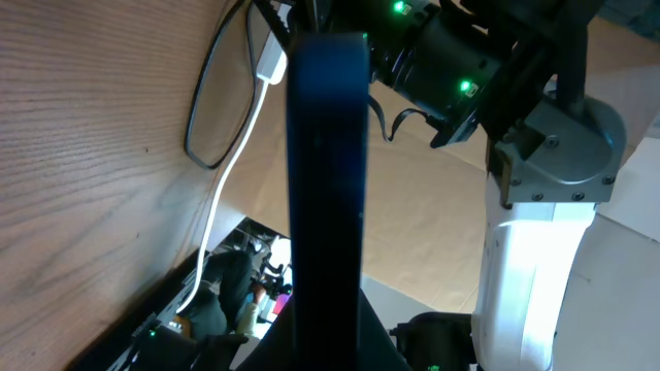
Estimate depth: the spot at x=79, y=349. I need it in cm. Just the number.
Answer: 33
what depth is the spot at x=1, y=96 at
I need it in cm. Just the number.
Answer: 14
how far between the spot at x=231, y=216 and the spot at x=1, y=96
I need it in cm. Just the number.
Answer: 61
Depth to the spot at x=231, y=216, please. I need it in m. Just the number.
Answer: 0.73
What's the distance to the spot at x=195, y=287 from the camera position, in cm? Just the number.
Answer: 55
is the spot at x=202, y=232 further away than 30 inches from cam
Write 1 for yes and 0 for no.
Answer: 0
